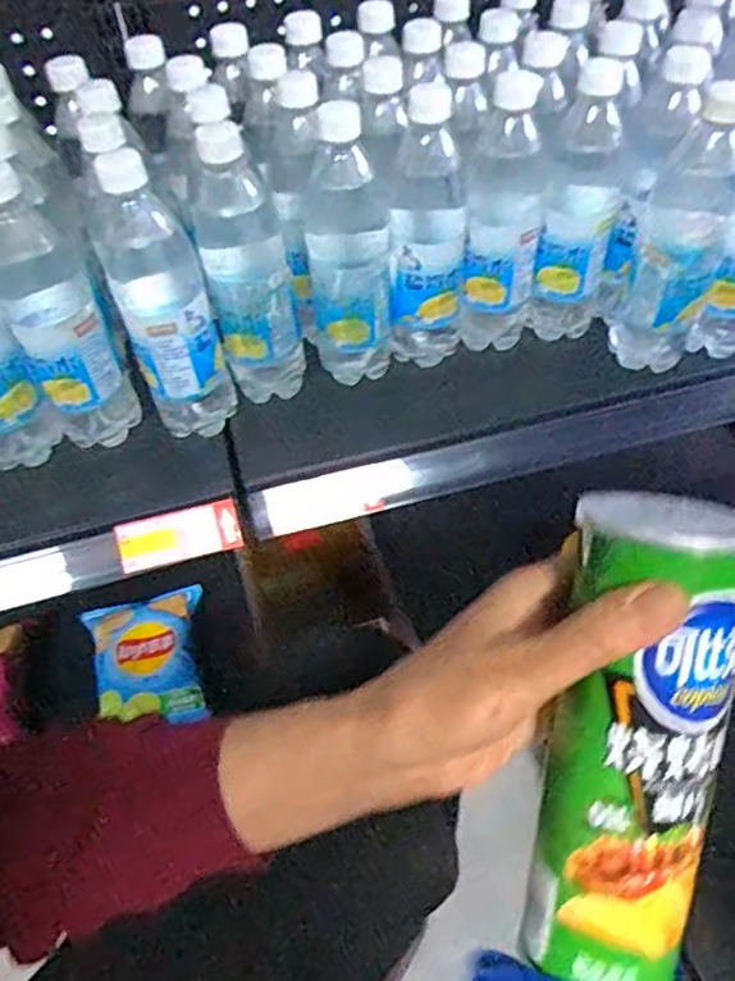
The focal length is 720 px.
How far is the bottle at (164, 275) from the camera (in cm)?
57.0
